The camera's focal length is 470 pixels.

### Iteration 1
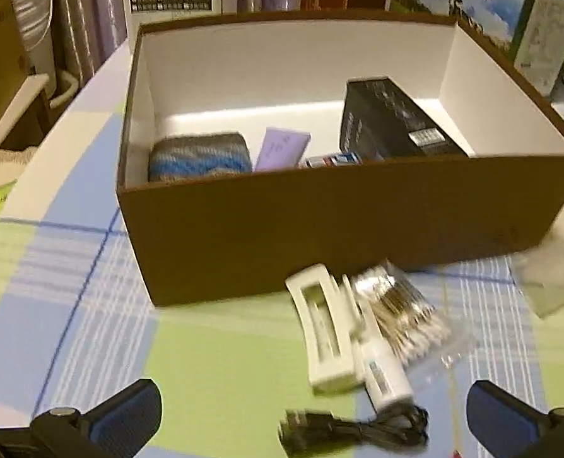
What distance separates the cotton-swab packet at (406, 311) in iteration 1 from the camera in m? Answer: Roughly 0.323 metres
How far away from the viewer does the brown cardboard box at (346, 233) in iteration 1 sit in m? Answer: Roughly 0.321 metres

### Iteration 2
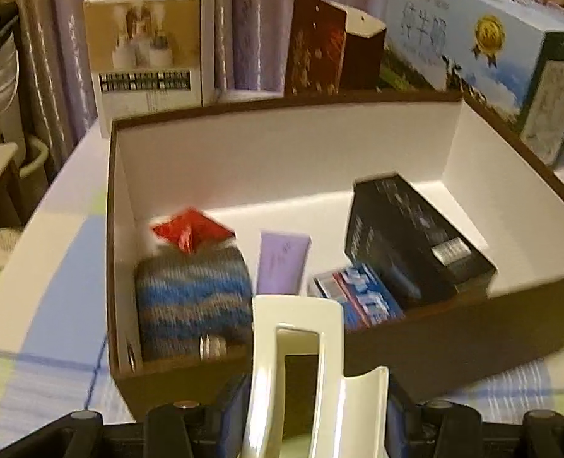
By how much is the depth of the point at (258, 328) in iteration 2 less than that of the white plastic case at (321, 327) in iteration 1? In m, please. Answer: 0.166 metres
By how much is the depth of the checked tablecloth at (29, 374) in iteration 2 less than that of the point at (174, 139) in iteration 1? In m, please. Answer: 0.111 metres
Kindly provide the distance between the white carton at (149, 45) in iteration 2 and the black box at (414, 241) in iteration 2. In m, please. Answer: Roughly 0.359 metres
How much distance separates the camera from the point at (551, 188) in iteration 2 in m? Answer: Roughly 0.346 metres
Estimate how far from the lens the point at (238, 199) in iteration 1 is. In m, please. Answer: Roughly 0.278 metres
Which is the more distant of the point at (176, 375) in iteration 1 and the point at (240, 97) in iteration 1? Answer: The point at (240, 97) in iteration 1
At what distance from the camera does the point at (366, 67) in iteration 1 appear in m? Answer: Roughly 0.500 metres
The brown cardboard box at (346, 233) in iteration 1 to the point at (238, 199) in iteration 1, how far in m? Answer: Roughly 0.085 metres
